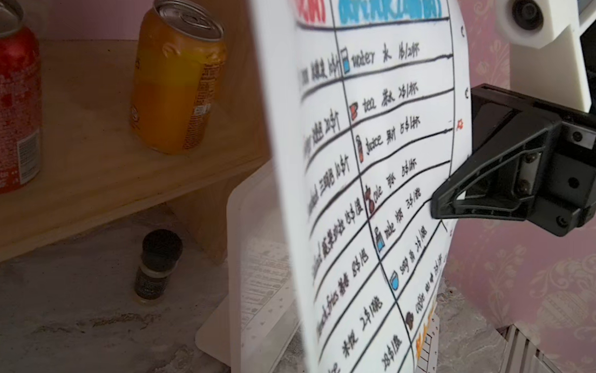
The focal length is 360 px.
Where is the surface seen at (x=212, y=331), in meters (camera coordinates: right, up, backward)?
(-0.109, -0.181, -0.493)

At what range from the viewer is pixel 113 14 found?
50.3 cm

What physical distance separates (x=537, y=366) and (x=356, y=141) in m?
0.849

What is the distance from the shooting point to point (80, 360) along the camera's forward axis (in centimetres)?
42.5

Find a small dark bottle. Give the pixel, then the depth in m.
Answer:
[155,267], 0.438 m

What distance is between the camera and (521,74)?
22.4cm

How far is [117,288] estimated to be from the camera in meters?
0.493

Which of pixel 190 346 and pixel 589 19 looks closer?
pixel 589 19

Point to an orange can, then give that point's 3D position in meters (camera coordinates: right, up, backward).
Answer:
[175,75], at (-0.094, 0.080, -0.313)

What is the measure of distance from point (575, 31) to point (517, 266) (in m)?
0.675

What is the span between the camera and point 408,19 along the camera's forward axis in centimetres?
13.6

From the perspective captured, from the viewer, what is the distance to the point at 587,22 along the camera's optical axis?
17.6 centimetres

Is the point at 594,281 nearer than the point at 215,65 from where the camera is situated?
No

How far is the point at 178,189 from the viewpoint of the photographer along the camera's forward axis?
35.6 cm

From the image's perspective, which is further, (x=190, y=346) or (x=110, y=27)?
(x=110, y=27)

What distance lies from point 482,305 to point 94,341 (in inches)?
29.74

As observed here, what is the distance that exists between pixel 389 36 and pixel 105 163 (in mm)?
286

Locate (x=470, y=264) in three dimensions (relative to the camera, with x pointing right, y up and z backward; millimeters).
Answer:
(400, -168, -780)

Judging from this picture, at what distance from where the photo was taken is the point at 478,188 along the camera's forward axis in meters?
0.224
